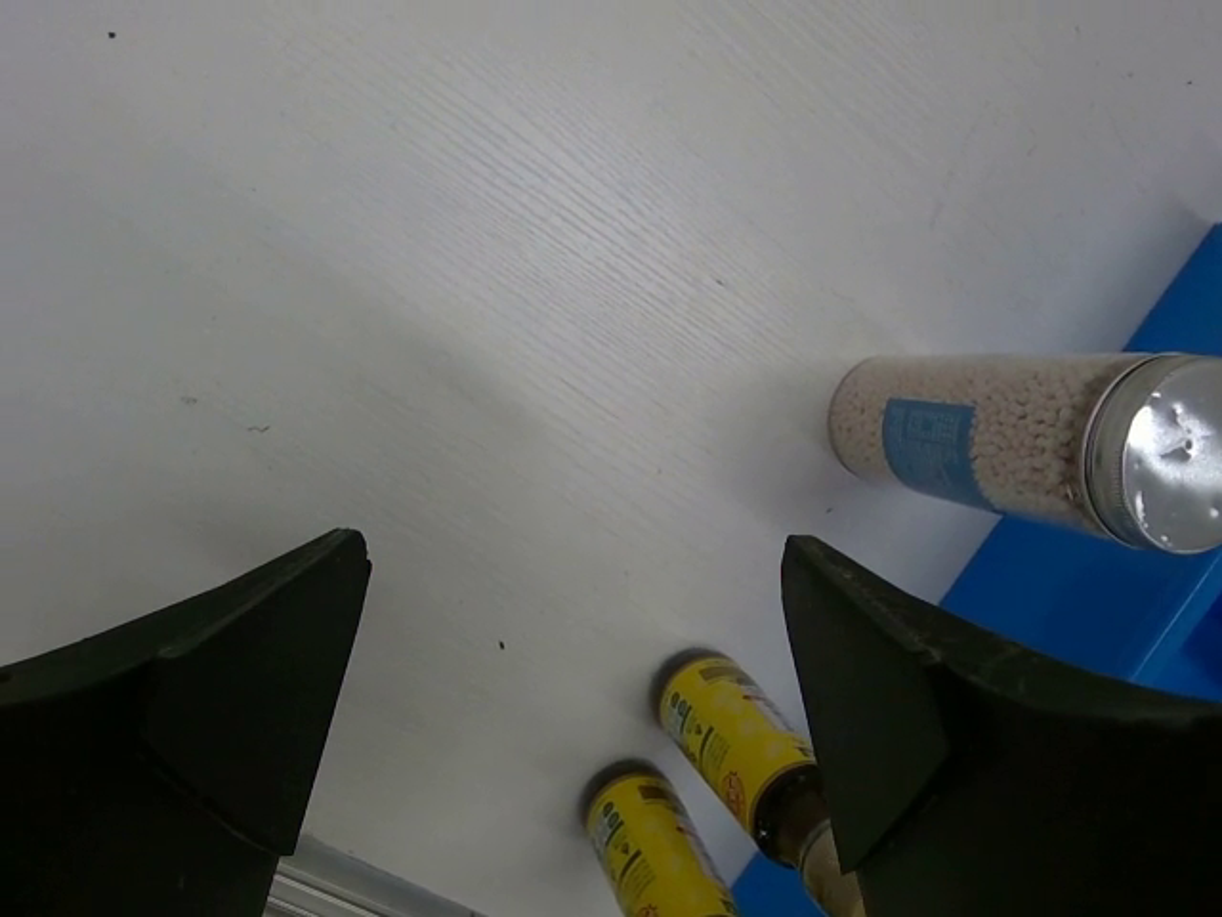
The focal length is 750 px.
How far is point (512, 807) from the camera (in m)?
0.333
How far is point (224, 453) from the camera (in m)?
0.286
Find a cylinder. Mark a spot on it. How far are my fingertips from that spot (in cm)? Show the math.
Where the fingertips would meet: at (569, 550), depth ≈ 14.9 cm
Cylinder: at (655, 860), depth ≈ 27.7 cm
Ahead = object depth − fingertip depth = 27.7 − 14.9 = 12.8 cm
Right of the fingertips ≈ 2.7 cm
Down from the fingertips ≈ 13.0 cm
Straight-line distance = √(ahead² + right² + down²) = √(12.8² + 2.7² + 13.0²) = 18.4 cm
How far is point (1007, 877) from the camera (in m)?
0.070
